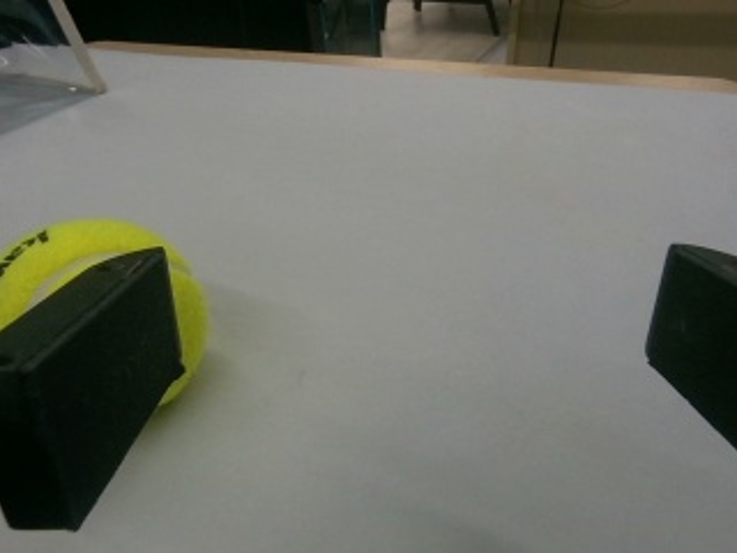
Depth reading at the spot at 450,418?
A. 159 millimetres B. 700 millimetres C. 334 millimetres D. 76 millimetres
A
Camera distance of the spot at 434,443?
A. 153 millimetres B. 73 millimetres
A
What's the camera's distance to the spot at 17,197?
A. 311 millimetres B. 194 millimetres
A
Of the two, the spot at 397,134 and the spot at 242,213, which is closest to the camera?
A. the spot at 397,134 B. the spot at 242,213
B
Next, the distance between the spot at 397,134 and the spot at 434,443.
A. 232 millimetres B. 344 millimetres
A
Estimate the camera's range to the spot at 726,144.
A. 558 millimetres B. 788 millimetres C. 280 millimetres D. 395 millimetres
C
